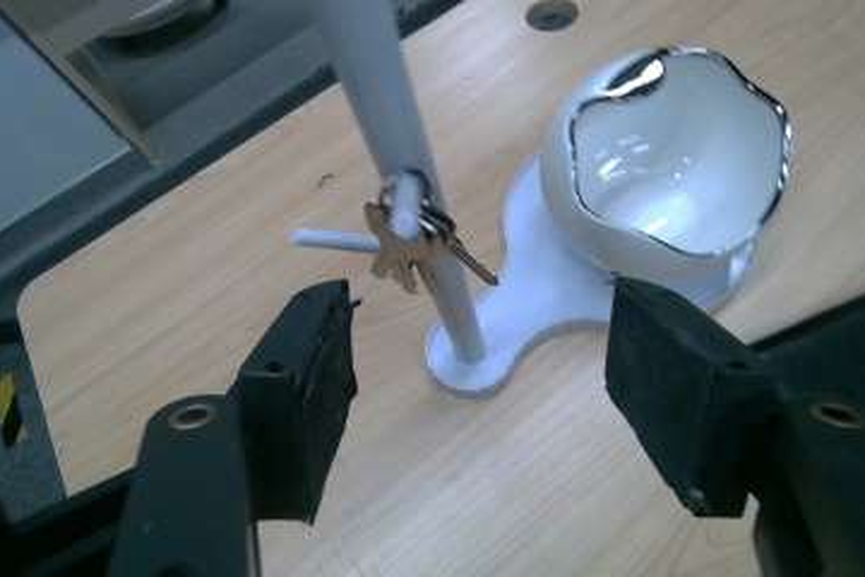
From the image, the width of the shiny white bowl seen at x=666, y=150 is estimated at 12.4 cm.
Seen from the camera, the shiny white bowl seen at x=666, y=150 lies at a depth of 35.2 cm.
